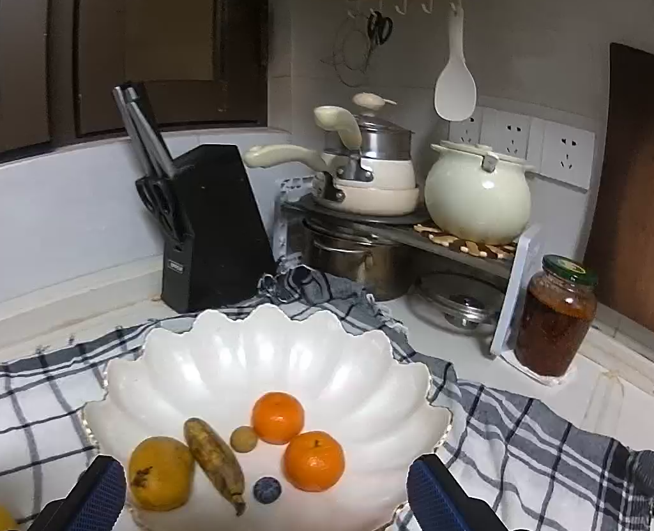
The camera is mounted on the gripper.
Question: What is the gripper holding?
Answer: Nothing

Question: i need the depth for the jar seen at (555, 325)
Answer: approx. 43.7cm

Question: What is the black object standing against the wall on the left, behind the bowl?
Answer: It is a knife block holding knives and scissors.

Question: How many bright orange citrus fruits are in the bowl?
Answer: There are two bright orange citrus fruits in the bowl.

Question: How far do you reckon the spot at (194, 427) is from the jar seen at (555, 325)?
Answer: approx. 43.3cm

